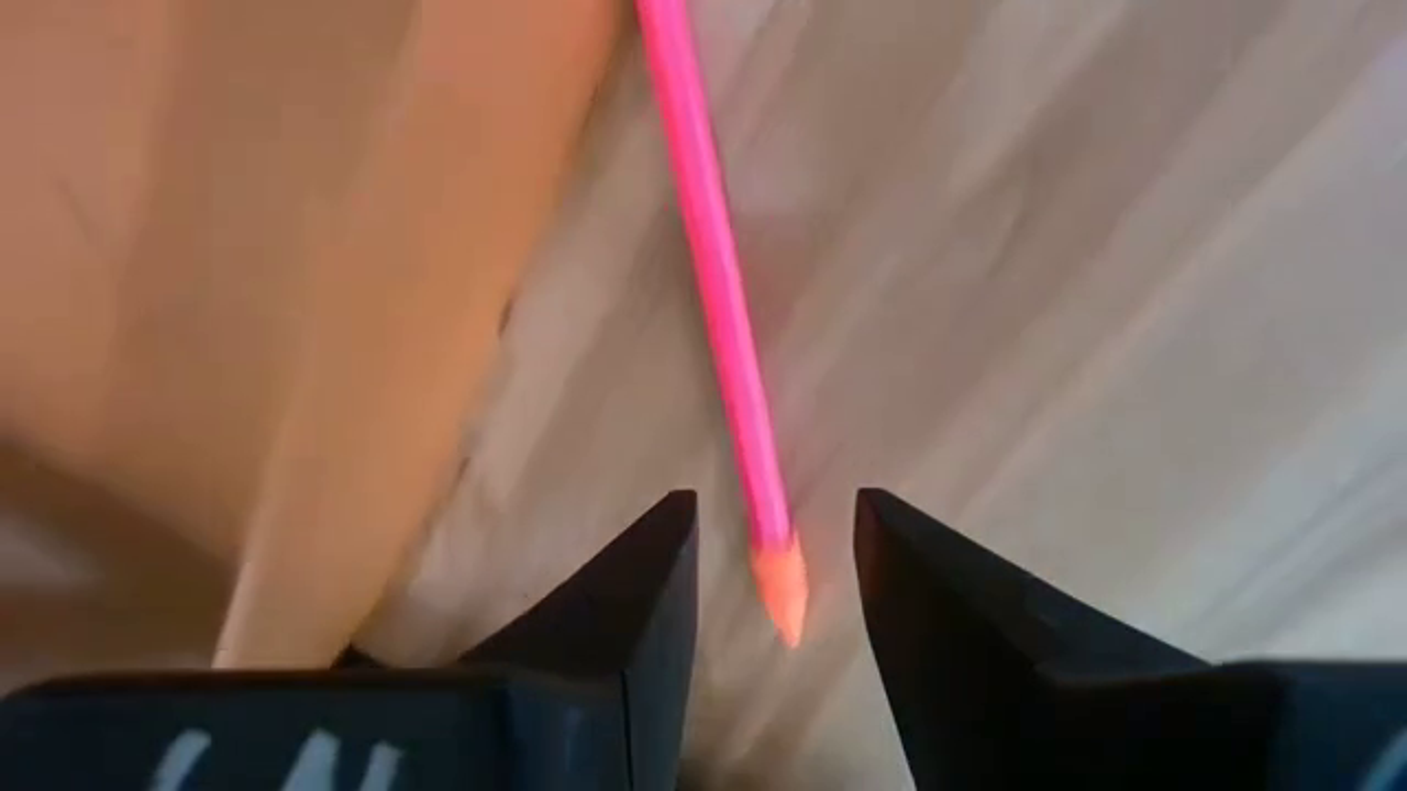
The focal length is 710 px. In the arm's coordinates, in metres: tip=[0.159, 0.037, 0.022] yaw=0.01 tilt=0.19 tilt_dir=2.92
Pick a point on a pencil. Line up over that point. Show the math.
Pencil: at (722, 330)
Where the gripper would land: (806, 433)
Offset right in the picture: about -0.017 m
Offset up in the picture: about 0.021 m
Picture right, in the arm's axes = (cos(yaw), sin(yaw)) = (cos(0.01), sin(0.01)) = (1.000, 0.010)
Picture up, in the arm's axes = (-sin(yaw), cos(yaw)) = (-0.010, 1.000)
Move = offset right * picture right + offset up * picture up = -0.017 * (1.000, 0.010) + 0.021 * (-0.010, 1.000) = (-0.017, 0.021) m
Goal = tip + move = (0.159, 0.037) + (-0.017, 0.021) = (0.142, 0.058) m
Distance to move = sqrt((-0.017)^2 + 0.021^2) = 0.027 m
Already lined up (within 0.02 m)? 0.027 >= 0.02, so no
